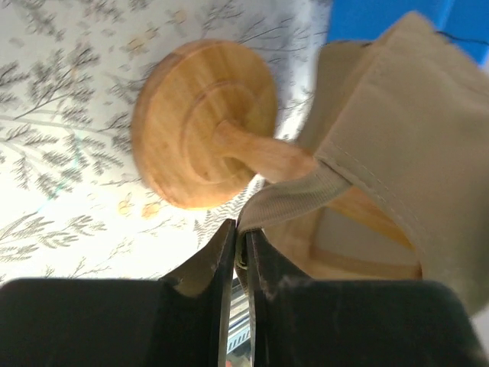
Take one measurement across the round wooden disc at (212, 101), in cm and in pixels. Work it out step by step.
Physical span ≈ 14.0 cm
Edges: (166, 199), (239, 44)
Span in the image = sqrt((239 - 166)^2 + (199 - 44)^2) = 171 px
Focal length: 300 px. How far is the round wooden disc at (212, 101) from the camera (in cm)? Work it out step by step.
Distance from the camera = focal length * physical span / span in the image = 300 * 14.0 / 171 = 24.6 cm
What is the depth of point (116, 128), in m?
0.22
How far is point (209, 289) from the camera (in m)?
0.07
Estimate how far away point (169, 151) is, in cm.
22.9
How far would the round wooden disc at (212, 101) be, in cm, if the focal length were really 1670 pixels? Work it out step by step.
Distance from the camera = focal length * physical span / span in the image = 1670 * 14.0 / 171 = 136.7 cm
